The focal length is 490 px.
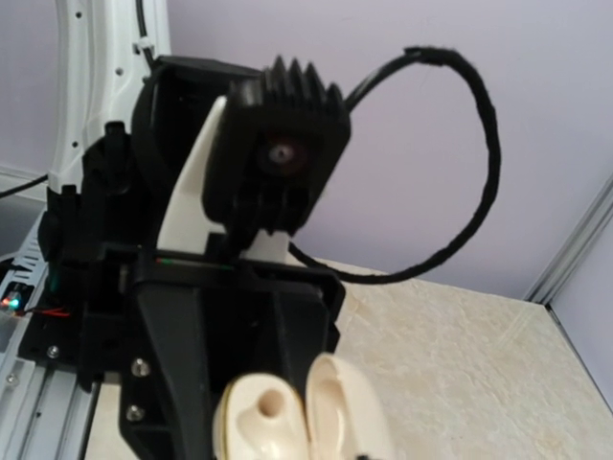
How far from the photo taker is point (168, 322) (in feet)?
0.472

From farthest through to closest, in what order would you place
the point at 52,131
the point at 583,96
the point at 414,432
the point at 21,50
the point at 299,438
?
the point at 583,96 → the point at 52,131 → the point at 21,50 → the point at 414,432 → the point at 299,438

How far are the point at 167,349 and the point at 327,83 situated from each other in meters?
0.543

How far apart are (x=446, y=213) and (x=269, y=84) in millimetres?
689

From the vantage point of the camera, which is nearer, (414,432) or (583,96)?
(414,432)

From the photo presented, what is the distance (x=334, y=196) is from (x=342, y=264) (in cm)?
10.4

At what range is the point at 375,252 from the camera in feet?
2.625

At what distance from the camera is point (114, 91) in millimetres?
298

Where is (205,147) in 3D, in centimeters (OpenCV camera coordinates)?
(-3.2, -2.8, 15.9)

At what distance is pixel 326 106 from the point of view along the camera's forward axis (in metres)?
0.128

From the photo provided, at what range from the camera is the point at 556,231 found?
0.820m

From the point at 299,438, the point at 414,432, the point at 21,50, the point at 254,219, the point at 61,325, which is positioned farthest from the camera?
the point at 21,50

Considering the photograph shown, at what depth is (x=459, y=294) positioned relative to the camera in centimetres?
77.8

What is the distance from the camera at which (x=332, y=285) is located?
0.199 metres

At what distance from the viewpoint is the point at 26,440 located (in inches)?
13.98

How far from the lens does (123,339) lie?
16.2 centimetres

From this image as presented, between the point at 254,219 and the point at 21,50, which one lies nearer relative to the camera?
the point at 254,219

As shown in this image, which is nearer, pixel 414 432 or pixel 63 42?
pixel 63 42

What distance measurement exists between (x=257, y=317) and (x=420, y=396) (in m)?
0.451

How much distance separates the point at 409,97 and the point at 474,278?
385mm

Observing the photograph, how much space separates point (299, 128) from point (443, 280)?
0.779m

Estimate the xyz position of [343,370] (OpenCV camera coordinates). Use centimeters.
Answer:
(1.0, 3.4, 11.8)

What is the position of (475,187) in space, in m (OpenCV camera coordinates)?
(0.275, -0.068, 0.746)
